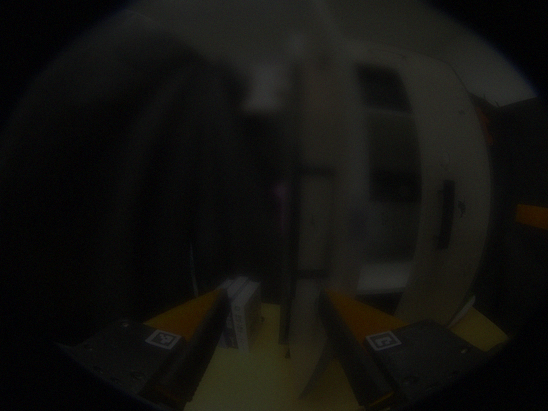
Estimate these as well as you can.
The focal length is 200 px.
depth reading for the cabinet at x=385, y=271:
44.8cm
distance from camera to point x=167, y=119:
56.8cm
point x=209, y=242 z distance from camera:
82.1cm
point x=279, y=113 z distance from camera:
71.0cm
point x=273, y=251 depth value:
76.4cm
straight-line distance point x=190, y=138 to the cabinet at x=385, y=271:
88.2cm
